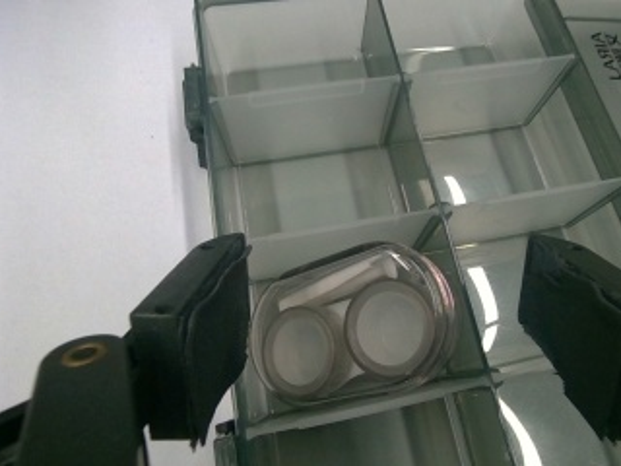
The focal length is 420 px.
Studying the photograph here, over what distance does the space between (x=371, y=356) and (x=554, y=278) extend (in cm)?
3.7

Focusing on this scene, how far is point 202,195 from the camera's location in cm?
16.9

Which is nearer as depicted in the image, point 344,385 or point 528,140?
point 344,385

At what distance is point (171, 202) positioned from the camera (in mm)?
168

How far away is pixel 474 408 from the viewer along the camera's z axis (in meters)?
0.12

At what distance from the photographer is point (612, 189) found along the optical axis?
12.4cm

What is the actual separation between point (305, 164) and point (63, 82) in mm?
110

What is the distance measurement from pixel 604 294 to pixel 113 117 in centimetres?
18.4

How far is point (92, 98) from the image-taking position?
18.5 centimetres

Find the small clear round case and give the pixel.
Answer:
(356,325)

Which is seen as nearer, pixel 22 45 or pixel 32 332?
pixel 32 332

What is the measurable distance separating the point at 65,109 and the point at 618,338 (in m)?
0.20

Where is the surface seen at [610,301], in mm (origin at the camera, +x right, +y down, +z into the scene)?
(46, 11, 60)

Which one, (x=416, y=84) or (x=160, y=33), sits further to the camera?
(x=160, y=33)

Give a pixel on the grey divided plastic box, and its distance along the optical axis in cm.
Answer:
(482, 146), 17.4 cm

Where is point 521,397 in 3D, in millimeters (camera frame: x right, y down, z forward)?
(73, 57, 140)

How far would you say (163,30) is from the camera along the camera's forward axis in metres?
0.20

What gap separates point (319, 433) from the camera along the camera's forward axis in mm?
138

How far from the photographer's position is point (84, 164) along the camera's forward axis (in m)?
0.17
